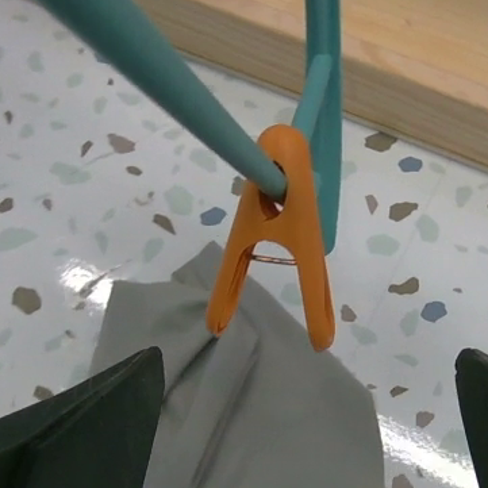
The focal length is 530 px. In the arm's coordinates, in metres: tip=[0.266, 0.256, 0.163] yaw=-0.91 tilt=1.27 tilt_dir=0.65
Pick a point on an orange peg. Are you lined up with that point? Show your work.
Orange peg: pixel (292, 226)
Spot straight below the gripper: (301, 437)
Offset right in the image ≈ -0.006 m
Offset up in the image ≈ 0.027 m
Image right, in the arm's axes = (cos(yaw), sin(yaw)) = (cos(-0.91), sin(-0.91)) = (0.614, -0.790)
Image up, in the arm's axes = (-sin(yaw), cos(yaw)) = (0.790, 0.614)
Move = offset right · image right + offset up · image up = -0.006 · (0.614, -0.790) + 0.027 · (0.790, 0.614) = (0.018, 0.021) m
New position = tip + move = (0.266, 0.256) + (0.018, 0.021) = (0.284, 0.277) m
Distance to move = √(0.018² + 0.021²) = 0.028 m
Lined up (within 0.02 m)? 0.028 ≥ 0.02, so no
